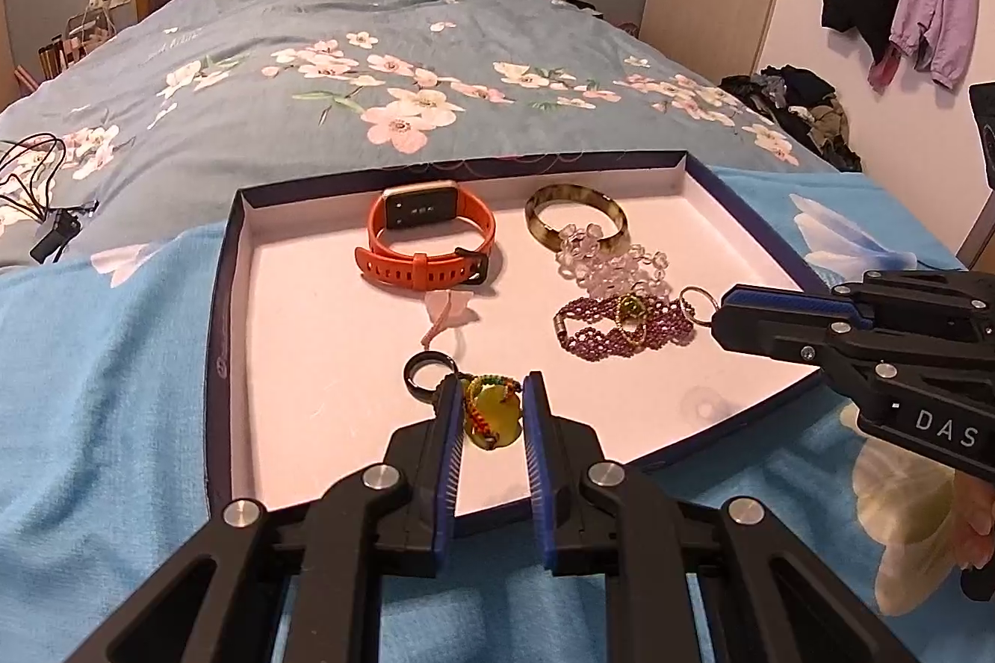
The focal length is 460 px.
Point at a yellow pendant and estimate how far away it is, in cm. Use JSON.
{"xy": [499, 404], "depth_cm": 12.0}
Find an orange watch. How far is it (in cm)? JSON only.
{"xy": [411, 205], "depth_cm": 24.1}
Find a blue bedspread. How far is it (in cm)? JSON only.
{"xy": [196, 83], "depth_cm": 52.8}
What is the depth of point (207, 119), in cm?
42.3
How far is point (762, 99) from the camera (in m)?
1.38
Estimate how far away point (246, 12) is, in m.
0.87
